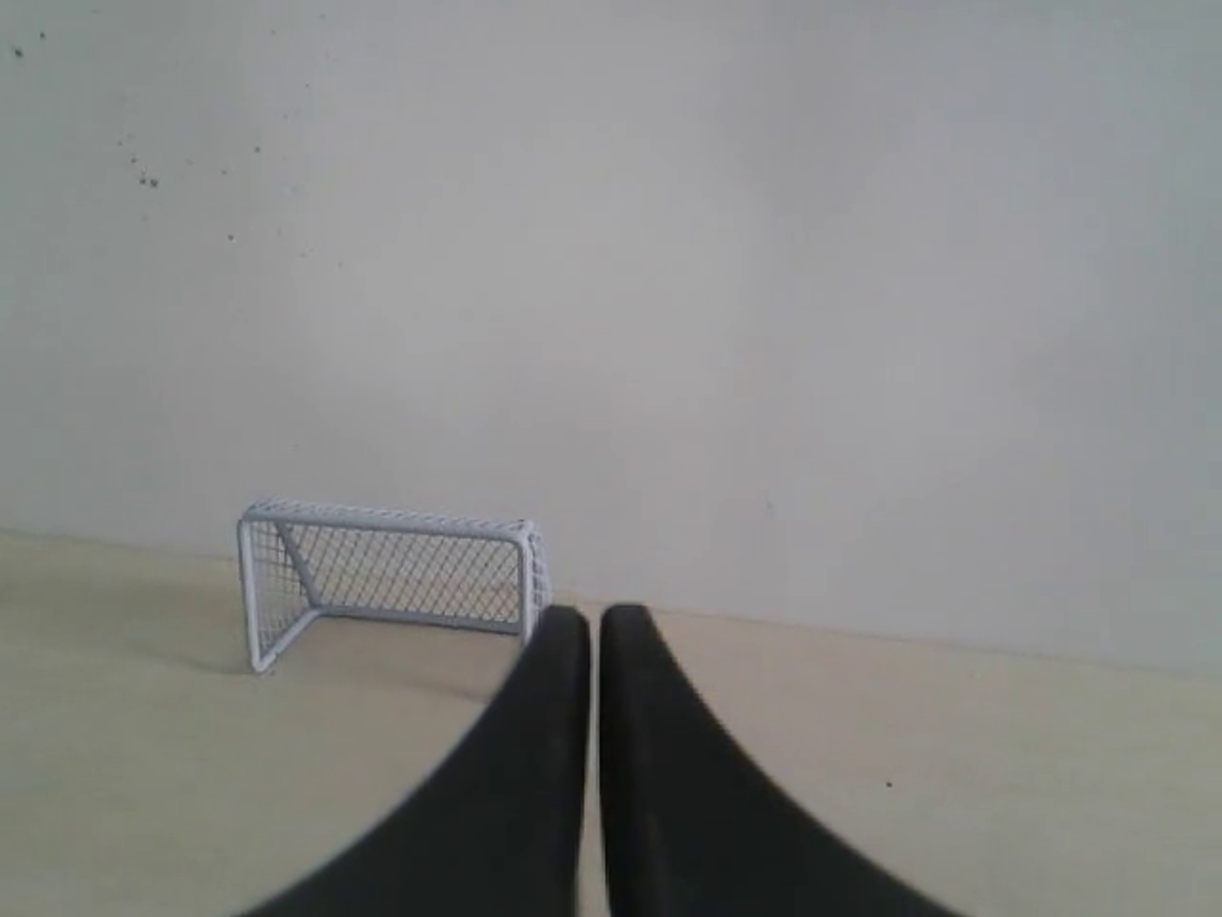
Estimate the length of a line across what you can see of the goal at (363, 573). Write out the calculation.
True size ≈ 21.6 cm
Endpoints: (244, 588), (543, 553)
Size in pixels = √((543 - 244)² + (588 - 553)²) = 301 px
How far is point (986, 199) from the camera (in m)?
0.624
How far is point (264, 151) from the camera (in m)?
0.729
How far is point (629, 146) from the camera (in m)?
0.665
